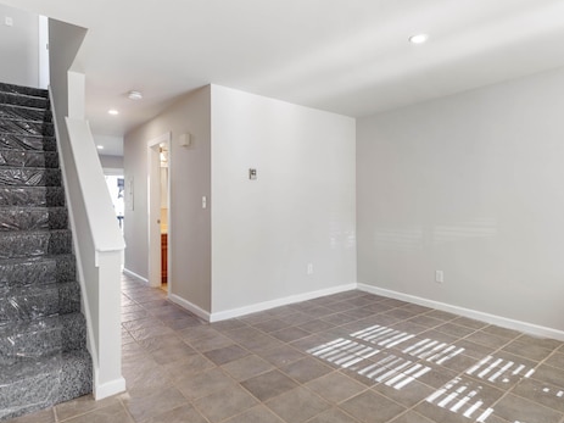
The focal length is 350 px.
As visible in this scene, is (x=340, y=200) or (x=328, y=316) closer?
(x=328, y=316)

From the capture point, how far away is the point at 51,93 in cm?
445

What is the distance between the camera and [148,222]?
5.63 m

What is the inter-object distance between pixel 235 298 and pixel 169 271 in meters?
1.23

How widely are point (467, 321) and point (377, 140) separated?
99.1 inches

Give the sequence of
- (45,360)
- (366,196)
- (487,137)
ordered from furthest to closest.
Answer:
(366,196), (487,137), (45,360)

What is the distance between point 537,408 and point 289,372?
5.33 ft

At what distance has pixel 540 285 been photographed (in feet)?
10.0

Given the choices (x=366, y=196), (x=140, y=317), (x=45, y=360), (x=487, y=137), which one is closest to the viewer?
(x=45, y=360)

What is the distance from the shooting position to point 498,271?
336 centimetres

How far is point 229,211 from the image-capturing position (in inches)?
154

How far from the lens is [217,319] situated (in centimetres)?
379

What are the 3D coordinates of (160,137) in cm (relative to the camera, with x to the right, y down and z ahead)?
(-165, -103, 502)

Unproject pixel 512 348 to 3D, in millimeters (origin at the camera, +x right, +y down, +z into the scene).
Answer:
(2003, 1184, 2827)

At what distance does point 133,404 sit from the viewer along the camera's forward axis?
2294mm

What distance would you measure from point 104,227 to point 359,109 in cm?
333

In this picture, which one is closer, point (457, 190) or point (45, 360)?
point (45, 360)

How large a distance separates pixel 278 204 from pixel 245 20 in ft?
7.29

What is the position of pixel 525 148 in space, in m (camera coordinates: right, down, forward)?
(2.37, -0.61, 3.13)

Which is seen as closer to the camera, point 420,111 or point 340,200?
point 420,111

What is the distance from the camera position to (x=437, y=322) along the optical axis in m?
3.51

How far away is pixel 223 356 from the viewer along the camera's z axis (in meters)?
2.92

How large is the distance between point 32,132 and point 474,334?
507cm
